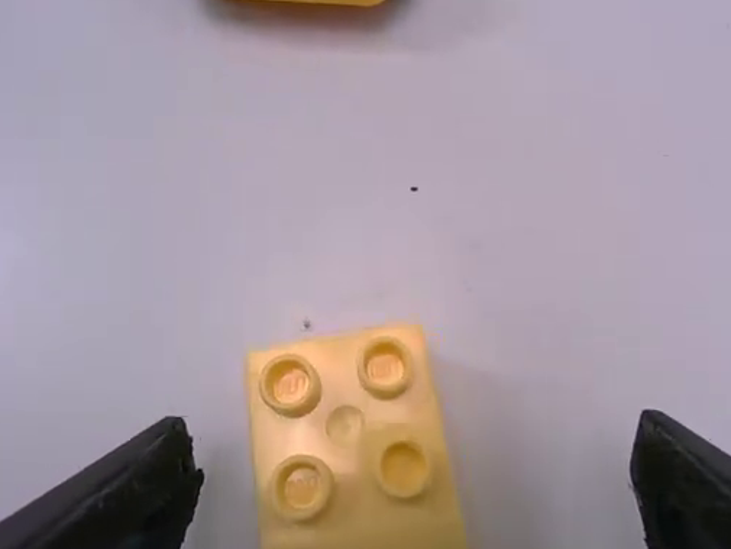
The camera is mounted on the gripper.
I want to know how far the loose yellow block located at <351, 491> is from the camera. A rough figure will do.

The loose yellow block located at <351, 491> appears at a camera distance of 3 inches.

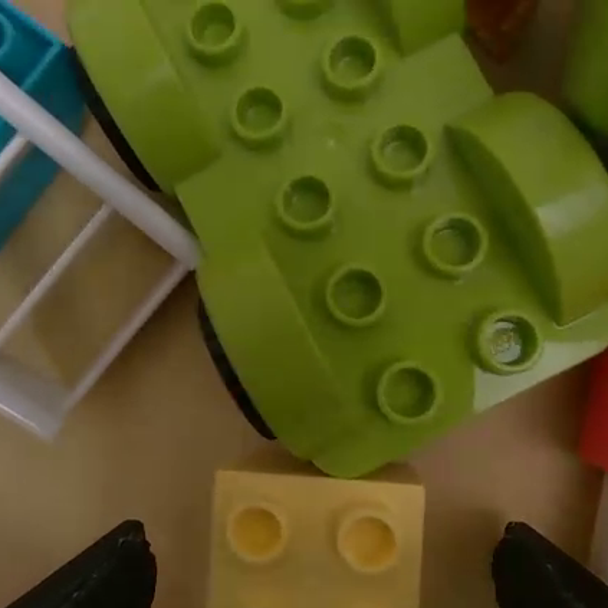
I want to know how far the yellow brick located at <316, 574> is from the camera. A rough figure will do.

The yellow brick located at <316, 574> appears at a camera distance of 3 inches.

